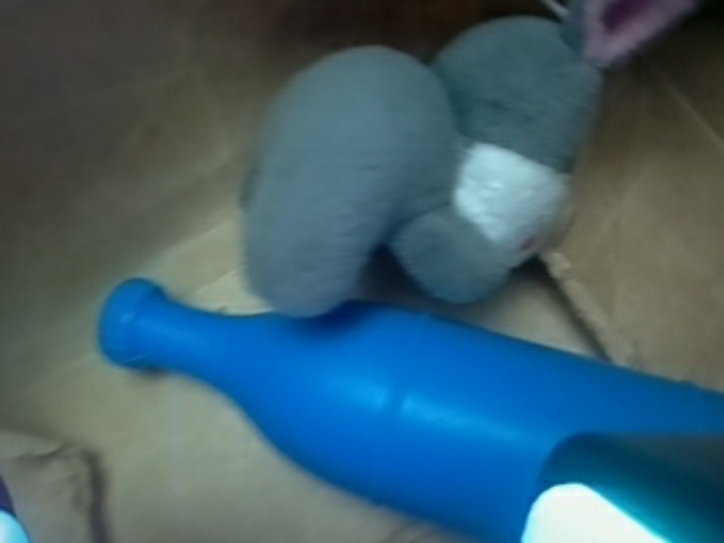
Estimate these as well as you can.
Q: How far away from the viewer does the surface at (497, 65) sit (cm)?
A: 10.3
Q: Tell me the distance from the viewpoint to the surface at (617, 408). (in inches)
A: 4.0
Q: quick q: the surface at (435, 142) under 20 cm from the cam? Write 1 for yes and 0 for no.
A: 1
